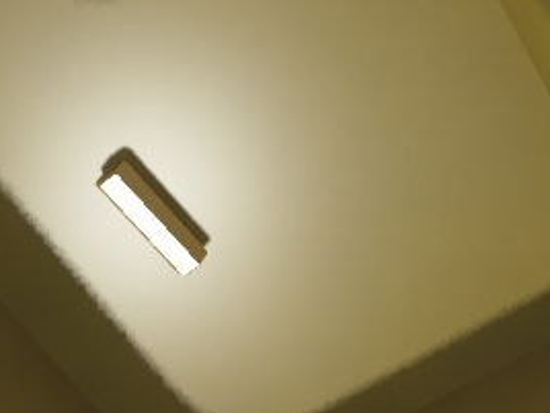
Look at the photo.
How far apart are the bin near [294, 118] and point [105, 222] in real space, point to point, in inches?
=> Around 2.1 in
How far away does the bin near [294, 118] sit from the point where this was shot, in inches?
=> Around 8.3 in
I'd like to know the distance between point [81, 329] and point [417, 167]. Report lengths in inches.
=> Around 3.7 in
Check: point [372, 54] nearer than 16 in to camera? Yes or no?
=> Yes
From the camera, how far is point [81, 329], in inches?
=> Around 9.2 in
